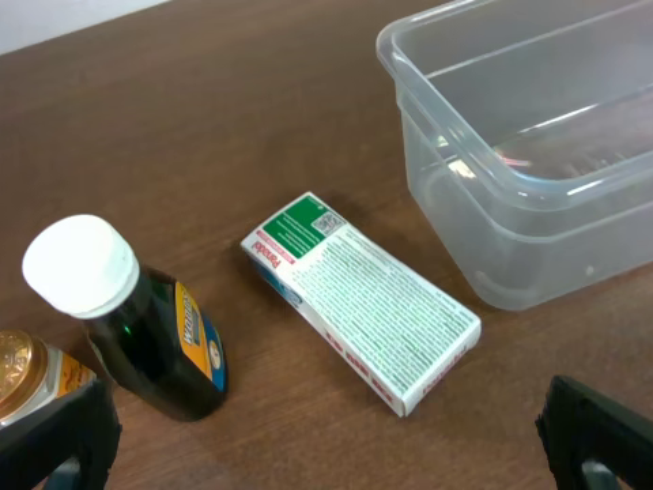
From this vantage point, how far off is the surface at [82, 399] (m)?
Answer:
The camera is 0.084 meters from the surface at [82, 399].
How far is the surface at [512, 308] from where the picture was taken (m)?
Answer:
0.222 meters, roughly.
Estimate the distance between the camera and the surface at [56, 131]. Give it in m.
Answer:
It's 0.392 meters away.
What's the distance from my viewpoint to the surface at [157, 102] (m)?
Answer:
Looks like 0.394 meters.
